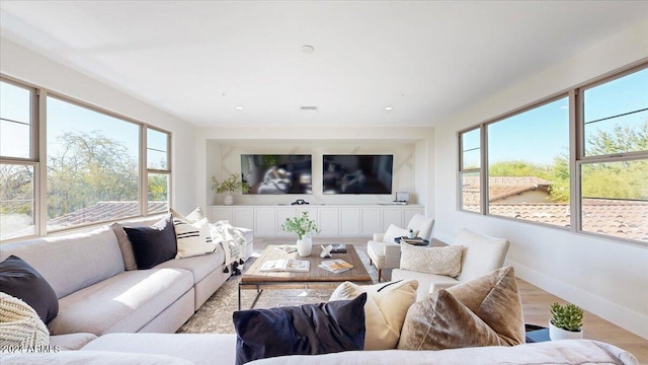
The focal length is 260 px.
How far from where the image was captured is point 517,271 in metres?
3.30

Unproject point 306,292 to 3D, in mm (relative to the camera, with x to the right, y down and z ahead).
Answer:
(-188, 1168, 2744)

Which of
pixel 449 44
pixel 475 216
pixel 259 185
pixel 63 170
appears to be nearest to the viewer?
pixel 449 44

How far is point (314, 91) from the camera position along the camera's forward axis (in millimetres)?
3457

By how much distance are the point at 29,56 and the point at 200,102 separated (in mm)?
1763

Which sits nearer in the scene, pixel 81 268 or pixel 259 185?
pixel 81 268

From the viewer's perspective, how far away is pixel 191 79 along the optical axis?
3.06m

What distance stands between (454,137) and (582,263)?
2800 mm

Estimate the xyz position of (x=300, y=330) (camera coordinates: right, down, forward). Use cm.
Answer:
(-8, 48, 85)

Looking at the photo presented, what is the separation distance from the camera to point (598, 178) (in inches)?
96.3

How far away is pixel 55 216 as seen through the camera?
272cm

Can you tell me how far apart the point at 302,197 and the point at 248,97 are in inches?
116

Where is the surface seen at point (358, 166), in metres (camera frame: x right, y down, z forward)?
(0.82, -0.37, 6.04)

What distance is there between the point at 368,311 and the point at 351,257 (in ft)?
5.97

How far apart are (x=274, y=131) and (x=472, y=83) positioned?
367 cm

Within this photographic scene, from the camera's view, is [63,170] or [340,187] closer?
[63,170]

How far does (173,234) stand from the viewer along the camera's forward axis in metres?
2.78

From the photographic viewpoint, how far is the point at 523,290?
115 inches

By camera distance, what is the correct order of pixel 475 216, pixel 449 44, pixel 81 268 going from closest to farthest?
pixel 81 268, pixel 449 44, pixel 475 216

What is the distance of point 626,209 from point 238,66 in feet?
12.6

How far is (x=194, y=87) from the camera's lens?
331cm

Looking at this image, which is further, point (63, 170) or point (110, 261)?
point (63, 170)

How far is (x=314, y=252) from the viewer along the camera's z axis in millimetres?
2912
